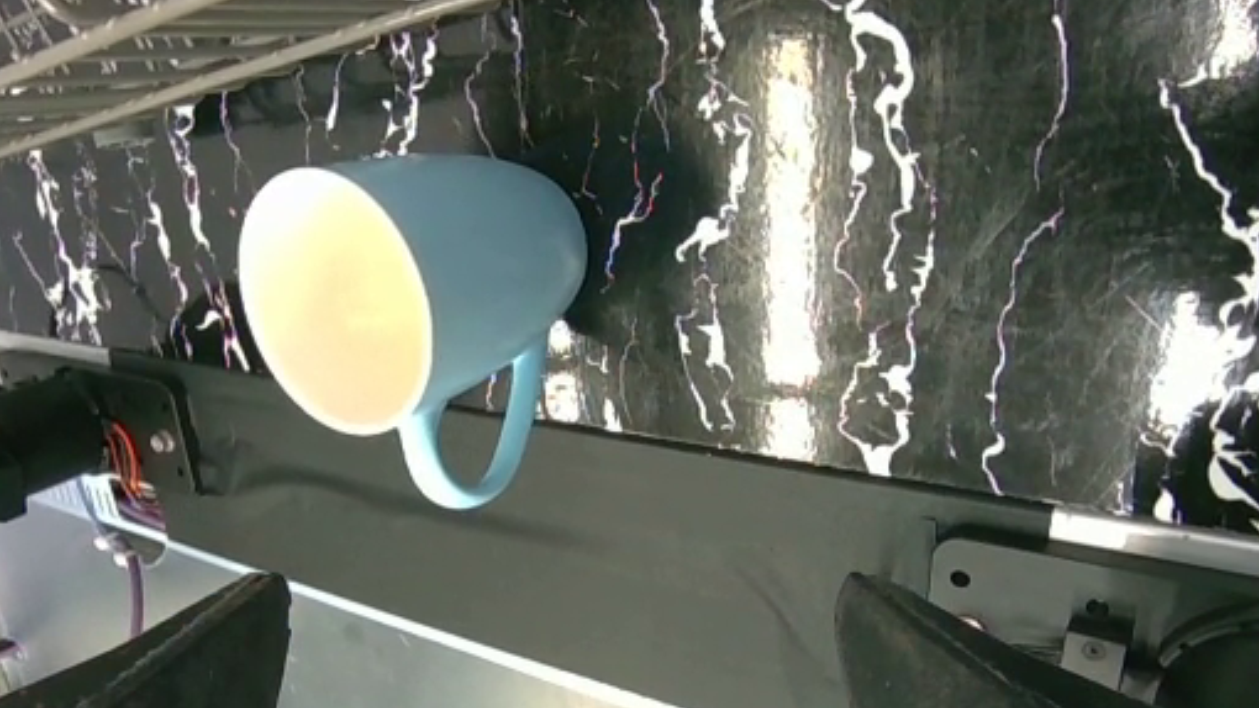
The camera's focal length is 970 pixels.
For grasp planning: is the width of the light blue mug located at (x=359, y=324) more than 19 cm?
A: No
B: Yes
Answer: A
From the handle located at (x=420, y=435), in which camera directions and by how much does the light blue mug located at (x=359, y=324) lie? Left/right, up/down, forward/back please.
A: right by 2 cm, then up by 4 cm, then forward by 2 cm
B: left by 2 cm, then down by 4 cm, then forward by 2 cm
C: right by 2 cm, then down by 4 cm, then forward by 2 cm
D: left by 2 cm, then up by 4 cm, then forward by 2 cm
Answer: D
